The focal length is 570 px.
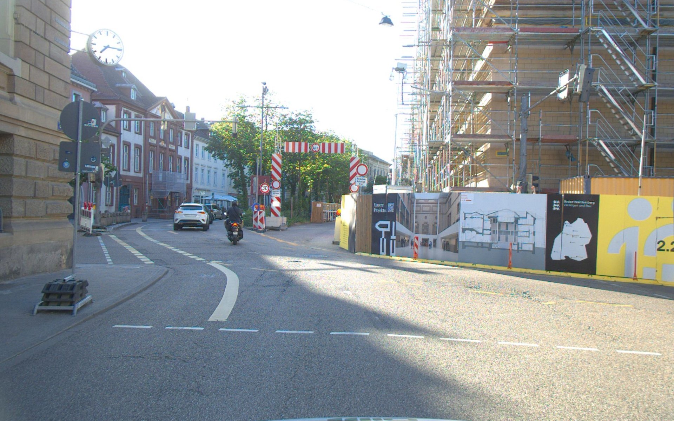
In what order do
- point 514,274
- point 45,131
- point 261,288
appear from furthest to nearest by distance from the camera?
point 514,274, point 45,131, point 261,288

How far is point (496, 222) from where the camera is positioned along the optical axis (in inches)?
630

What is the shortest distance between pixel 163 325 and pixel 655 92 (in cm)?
2278

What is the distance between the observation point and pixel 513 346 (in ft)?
21.8

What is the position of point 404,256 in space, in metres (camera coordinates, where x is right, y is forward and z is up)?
(1.95, 17.72, -1.48)

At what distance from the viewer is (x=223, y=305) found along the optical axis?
29.0 ft

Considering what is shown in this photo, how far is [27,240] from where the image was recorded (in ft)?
37.2

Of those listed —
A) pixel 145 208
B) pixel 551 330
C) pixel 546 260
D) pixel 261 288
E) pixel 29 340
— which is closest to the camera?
pixel 29 340

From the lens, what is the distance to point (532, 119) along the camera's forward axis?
24.1 m

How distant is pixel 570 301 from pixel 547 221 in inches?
219

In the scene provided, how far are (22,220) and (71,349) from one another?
6388 millimetres

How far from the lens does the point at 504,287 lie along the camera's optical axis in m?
11.8

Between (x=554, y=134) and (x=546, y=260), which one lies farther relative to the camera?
(x=554, y=134)

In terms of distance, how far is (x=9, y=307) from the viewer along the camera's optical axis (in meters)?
8.27

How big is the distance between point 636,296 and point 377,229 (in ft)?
30.5

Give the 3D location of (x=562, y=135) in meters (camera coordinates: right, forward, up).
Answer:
(8.63, 22.19, 2.65)

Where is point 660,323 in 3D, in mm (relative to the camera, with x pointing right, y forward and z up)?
(4727, 8423, -1658)

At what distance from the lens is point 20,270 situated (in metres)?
11.1

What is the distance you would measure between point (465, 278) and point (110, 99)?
49.7 metres

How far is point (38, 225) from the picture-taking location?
1199 cm

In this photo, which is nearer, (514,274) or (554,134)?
(514,274)

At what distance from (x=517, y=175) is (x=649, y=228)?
33.8 ft

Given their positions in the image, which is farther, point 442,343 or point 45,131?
point 45,131
